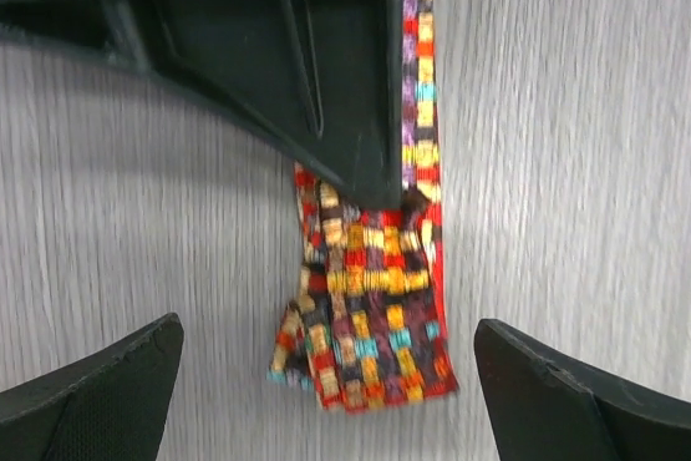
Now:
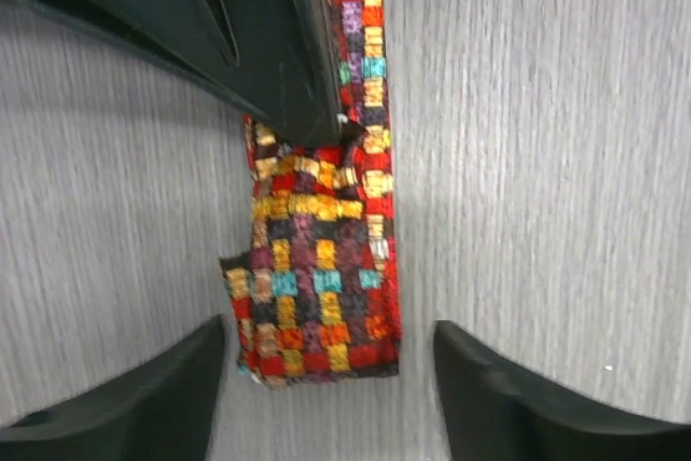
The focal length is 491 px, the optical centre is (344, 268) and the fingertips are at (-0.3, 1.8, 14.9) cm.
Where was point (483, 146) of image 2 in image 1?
[508, 187]
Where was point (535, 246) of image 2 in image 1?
[552, 280]
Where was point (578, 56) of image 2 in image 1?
[594, 114]
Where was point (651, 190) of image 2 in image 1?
[657, 235]
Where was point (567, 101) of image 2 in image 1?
[583, 152]
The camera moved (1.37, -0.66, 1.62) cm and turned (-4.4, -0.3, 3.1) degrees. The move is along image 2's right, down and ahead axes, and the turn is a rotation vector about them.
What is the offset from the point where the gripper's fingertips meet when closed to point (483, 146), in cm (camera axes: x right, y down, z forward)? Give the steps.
Match in image 1: (508, 187)
Lens distortion: small
Corrected for the turn = (508, 187) rotated by (4.4, 0.3, -3.1) degrees = (508, 138)
Shift in x = 508 − 483 = 25 px
Pixels from centre = 508 − 344 = 164 px
Depth = (focal length × move right − pixels from centre × move ahead) / shift = (491 × 1.37 − 164 × 1.62) / 25 = (672.67 − 265.68) / 25 = 406.99 / 25 = 16.3 cm
Right of the camera = (x − centre x) × depth / focal length = (483 − 344) × 16.3 / 491 = 4.6 cm
Down from the camera = (y − centre y) × depth / focal length = (146 − 268) × 16.3 / 491 = -4.1 cm
From the fingertips = (right, down, depth) − fingertips = (4.6, -4.1, 16.3) − (-0.3, 1.8, 14.9) = (4.9, -5.9, 1.4) cm
Between the fingers? no
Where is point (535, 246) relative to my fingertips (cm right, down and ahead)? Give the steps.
Match in image 1: (552, 280)
Lens distortion: small
Corrected for the turn = (552, 280) rotated by (4.4, 0.3, -3.1) degrees = (555, 231)
Shift in x = 555 − 535 = 20 px
Pixels from centre = 555 − 344 = 211 px
Depth = (focal length × move right − pixels from centre × move ahead) / shift = (491 × 1.37 − 211 × 1.62) / 20 = (672.67 − 341.82) / 20 = 330.85 / 20 = 16.5 cm
Right of the camera = (x − centre x) × depth / focal length = (535 − 344) × 16.5 / 491 = 6.4 cm
Down from the camera = (y − centre y) × depth / focal length = (246 − 268) × 16.5 / 491 = -0.7 cm
From the fingertips = (right, down, depth) − fingertips = (6.4, -0.7, 16.5) − (-0.3, 1.8, 14.9) = (6.7, -2.5, 1.6) cm
Between the fingers? no
